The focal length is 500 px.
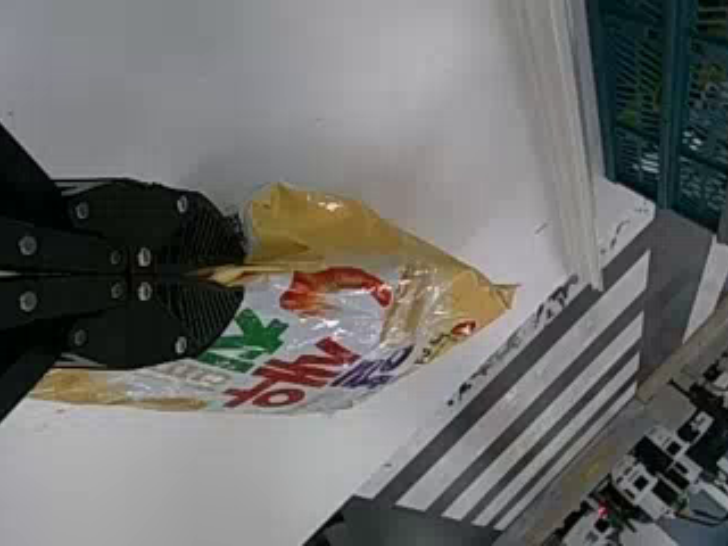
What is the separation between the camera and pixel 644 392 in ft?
18.544

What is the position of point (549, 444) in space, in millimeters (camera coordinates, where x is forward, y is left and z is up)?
(4501, -1733, -1606)

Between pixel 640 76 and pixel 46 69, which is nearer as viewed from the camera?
pixel 46 69

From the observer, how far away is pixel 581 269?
1.819 feet

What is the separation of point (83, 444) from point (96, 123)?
0.661 feet

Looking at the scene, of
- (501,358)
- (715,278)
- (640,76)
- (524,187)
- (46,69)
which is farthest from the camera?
(715,278)

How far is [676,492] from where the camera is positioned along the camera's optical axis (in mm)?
7937

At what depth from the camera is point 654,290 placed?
3.608m

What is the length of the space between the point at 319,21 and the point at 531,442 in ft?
14.233

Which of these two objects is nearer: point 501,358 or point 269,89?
point 269,89

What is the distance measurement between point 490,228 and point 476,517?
4.694 meters

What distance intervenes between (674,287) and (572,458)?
2665 mm

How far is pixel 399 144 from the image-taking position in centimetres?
32.2

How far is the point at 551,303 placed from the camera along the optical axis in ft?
8.520

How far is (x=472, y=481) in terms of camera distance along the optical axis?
3652 millimetres

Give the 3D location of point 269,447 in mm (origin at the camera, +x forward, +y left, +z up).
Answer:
(432, 81, -150)

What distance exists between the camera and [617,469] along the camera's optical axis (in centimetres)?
787.3

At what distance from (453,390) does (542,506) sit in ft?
20.844

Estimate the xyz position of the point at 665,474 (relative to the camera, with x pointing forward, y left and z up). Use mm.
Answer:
(7788, -4970, -3327)

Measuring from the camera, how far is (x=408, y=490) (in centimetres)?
296.0

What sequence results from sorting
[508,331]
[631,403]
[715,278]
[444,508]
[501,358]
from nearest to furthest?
[508,331]
[501,358]
[444,508]
[715,278]
[631,403]

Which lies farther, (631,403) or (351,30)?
(631,403)

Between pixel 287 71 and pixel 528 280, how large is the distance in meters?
0.377
